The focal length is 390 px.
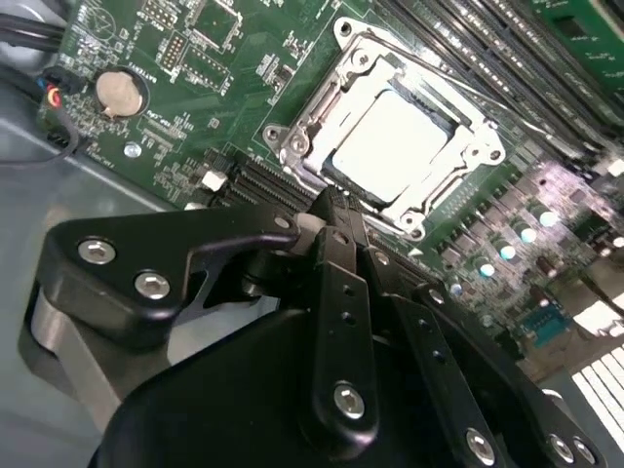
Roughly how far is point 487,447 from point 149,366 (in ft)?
0.196

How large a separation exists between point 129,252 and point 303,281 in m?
0.046

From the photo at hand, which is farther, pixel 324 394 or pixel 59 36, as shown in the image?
pixel 59 36

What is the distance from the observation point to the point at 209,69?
17.0 centimetres

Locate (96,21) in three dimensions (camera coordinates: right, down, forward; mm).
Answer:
(-90, -88, 160)

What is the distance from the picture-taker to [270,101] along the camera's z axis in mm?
177

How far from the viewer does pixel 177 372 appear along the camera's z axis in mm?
62

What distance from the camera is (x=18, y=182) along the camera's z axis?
0.515 feet

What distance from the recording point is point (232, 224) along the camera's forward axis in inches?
3.83

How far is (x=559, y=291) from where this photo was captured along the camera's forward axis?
0.222 metres

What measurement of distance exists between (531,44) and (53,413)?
31.9cm

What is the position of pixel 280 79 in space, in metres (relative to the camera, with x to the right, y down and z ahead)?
(-0.013, -0.068, 0.171)

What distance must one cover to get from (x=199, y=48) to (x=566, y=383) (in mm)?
260

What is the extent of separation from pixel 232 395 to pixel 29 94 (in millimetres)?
202

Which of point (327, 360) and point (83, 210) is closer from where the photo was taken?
point (327, 360)

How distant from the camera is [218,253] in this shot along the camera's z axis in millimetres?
90

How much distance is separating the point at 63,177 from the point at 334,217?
0.129 metres

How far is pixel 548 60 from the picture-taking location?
16.5 centimetres

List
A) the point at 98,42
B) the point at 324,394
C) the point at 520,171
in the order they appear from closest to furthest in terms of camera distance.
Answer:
the point at 324,394 < the point at 98,42 < the point at 520,171

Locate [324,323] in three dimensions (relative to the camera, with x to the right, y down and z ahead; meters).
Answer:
(0.003, 0.018, 0.077)

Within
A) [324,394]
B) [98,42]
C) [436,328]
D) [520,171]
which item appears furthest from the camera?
[520,171]

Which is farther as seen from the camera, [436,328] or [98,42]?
[98,42]

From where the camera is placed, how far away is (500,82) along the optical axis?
0.557ft
